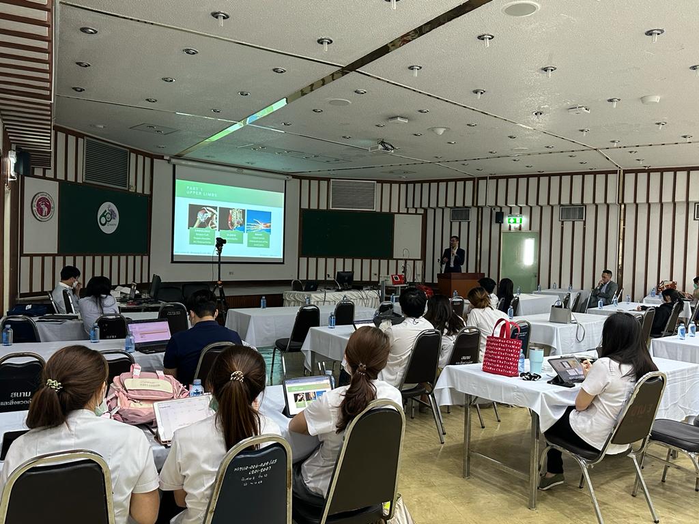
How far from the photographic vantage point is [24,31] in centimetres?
342

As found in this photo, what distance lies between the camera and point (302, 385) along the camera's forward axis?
305 centimetres

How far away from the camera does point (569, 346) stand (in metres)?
7.03

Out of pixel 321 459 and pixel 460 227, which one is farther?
pixel 460 227

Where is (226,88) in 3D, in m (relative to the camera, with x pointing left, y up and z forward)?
(1.53, 2.17, 6.93)

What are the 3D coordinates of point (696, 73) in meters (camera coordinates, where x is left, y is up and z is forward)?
(-3.67, 2.00, 5.85)

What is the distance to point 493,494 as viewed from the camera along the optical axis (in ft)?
12.4

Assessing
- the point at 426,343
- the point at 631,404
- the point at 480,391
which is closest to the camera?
the point at 631,404

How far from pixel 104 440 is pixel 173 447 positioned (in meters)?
0.24

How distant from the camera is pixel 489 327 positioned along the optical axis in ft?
18.3

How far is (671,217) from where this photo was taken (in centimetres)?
1261

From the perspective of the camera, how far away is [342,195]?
1558cm

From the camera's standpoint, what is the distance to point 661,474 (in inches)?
166

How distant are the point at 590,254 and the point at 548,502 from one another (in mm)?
11074

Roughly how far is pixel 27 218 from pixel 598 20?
28.0 feet

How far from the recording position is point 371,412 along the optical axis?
2.40 metres

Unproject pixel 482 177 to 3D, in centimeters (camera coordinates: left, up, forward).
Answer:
(-354, 226, 1475)

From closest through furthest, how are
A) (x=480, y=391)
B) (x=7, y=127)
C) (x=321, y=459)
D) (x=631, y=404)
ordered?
(x=321, y=459), (x=631, y=404), (x=480, y=391), (x=7, y=127)

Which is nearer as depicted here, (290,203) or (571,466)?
(571,466)

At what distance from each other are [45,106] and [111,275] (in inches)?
243

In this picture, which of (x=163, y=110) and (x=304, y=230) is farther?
(x=304, y=230)

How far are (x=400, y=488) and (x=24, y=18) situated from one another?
3792 millimetres

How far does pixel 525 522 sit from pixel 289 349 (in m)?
3.81
